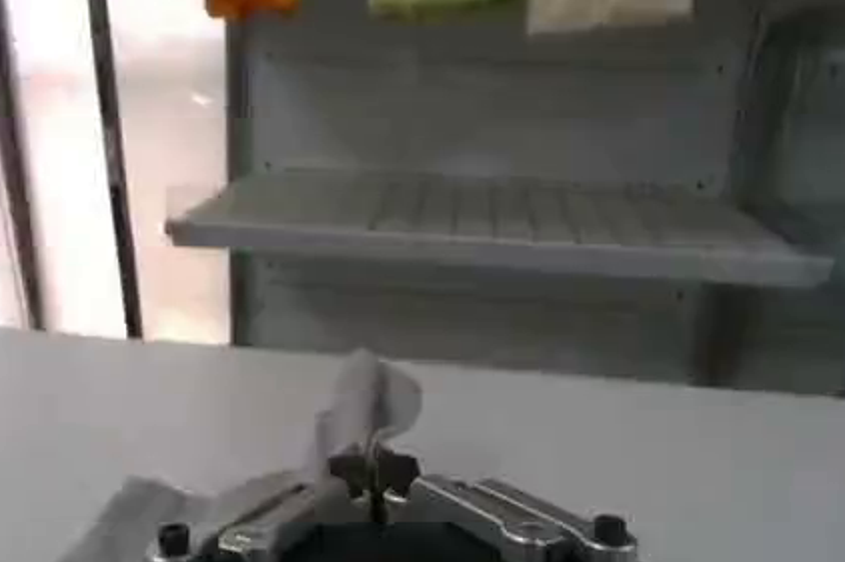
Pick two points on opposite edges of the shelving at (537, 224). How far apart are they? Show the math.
Physical size ~ 85.8 cm
Endpoints: (204, 204), (784, 240)
Size in pixels = sqrt((784 - 204)**2 + (240 - 204)**2) = 581 px
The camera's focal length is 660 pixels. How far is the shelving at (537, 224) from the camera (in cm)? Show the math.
Distance = focal length * physical size / size in pixels = 660 * 85.8 / 581 = 97.5 cm
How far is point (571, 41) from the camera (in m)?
1.12
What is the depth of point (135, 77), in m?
1.50
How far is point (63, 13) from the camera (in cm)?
149.7
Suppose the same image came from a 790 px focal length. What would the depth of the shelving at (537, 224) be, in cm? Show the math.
Distance = focal length * physical size / size in pixels = 790 * 85.8 / 581 = 116.7 cm
